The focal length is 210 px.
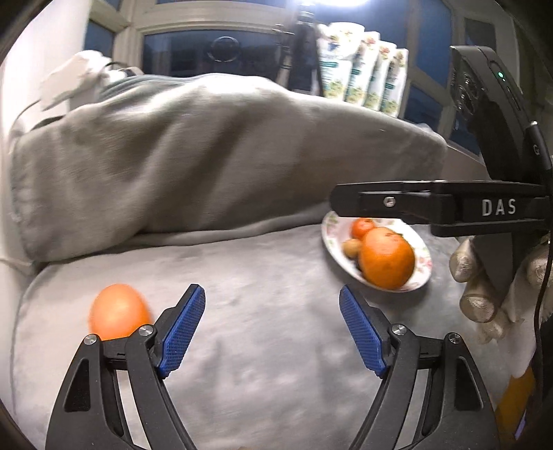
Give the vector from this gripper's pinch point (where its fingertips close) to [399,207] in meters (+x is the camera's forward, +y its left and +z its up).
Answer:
(-0.044, -0.060, 0.045)

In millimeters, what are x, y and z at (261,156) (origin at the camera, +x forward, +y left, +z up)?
(244, 14, 88)

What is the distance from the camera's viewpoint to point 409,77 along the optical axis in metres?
0.930

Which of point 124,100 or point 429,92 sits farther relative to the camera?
point 429,92

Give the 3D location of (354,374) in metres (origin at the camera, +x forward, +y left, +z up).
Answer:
(0.157, -0.078, -0.137)

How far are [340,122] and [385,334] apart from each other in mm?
262

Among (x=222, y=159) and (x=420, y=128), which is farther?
(x=420, y=128)

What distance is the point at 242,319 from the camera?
199 mm

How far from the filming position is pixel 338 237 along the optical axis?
0.966ft

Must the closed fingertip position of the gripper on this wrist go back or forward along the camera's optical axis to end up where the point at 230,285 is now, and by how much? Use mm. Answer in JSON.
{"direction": "forward", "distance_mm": 100}

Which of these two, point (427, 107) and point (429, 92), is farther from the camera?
point (427, 107)

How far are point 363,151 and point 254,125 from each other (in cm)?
17.5

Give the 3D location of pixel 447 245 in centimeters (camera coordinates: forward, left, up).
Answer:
(33.2, -36.3, -3.1)

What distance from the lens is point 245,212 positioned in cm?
29.3

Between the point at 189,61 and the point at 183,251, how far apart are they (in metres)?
0.913

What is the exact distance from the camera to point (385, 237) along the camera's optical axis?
202 millimetres

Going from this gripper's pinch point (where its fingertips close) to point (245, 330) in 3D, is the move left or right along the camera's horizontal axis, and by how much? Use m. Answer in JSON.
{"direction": "left", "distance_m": 0.026}

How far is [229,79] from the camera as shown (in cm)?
20.5

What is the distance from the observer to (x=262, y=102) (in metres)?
0.210

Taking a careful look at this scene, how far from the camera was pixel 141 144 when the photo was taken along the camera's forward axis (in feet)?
0.587

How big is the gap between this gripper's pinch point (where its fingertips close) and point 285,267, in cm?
13.2

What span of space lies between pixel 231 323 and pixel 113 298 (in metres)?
0.115

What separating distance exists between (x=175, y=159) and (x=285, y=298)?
0.192m

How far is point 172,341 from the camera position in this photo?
0.238ft

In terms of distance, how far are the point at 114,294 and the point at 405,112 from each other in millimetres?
1719

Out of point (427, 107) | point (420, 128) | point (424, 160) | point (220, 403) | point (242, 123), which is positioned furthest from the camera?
point (427, 107)

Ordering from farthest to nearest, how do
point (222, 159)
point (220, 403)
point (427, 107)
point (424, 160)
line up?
1. point (427, 107)
2. point (424, 160)
3. point (222, 159)
4. point (220, 403)
